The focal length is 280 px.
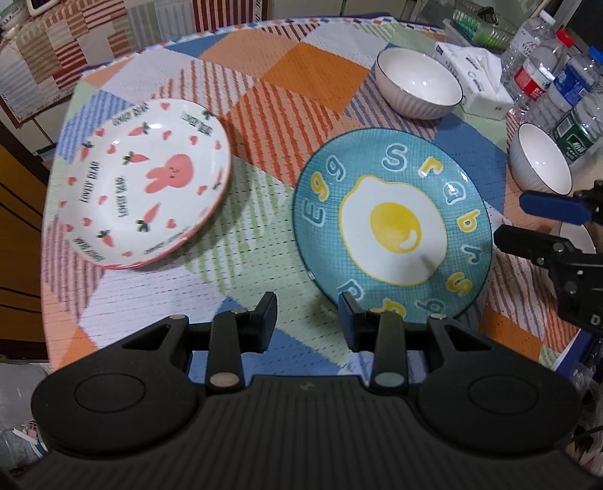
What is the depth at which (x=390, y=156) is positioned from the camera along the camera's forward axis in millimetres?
277

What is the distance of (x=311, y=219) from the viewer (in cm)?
24.0

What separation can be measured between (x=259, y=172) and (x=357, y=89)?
0.192 metres

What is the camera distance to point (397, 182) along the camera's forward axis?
10.87 inches

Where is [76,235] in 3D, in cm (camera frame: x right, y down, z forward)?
(-23.0, 0.3, 21.4)

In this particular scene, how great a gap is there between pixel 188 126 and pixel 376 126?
226 millimetres

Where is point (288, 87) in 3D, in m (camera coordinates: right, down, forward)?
(-0.022, -0.192, 0.337)

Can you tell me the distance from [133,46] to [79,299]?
46.46 inches

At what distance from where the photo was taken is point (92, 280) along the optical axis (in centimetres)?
22.6

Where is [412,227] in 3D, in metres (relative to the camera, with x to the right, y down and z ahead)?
(0.105, -0.005, 0.260)

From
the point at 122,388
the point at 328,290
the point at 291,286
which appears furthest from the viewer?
the point at 291,286

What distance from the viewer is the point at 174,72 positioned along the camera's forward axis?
338 mm

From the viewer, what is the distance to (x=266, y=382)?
5.9 cm

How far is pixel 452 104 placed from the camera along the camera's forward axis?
276 millimetres

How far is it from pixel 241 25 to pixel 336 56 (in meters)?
0.193

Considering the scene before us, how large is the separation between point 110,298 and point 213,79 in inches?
12.01

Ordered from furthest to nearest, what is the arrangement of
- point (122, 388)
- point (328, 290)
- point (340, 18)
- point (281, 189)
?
1. point (340, 18)
2. point (281, 189)
3. point (328, 290)
4. point (122, 388)

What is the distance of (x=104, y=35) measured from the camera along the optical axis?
0.713 meters

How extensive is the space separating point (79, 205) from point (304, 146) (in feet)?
0.867

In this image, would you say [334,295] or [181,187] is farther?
[181,187]

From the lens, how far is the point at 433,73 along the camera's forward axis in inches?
12.65

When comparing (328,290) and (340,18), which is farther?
(340,18)

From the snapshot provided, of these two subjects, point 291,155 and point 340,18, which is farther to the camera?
point 340,18
